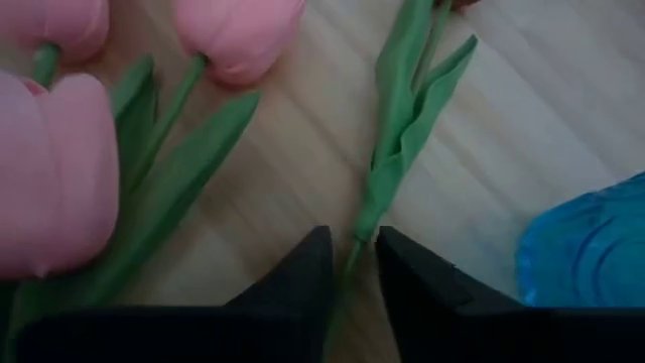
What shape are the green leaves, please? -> They are long and narrow, tapering to pointed tips.
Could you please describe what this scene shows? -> Several pink tulips with green stems and leaves, which look artificial, lie on a pale wooden surface. A dark gripper at the bottom is around the stem of another flower, and a shiny blue object is partly visible on the right. The lighting is rather dim.
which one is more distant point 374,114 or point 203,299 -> point 374,114
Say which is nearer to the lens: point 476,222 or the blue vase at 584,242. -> the blue vase at 584,242
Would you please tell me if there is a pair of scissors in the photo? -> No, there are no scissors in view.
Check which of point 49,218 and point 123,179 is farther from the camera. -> point 123,179
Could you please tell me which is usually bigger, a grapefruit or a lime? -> A grapefruit.
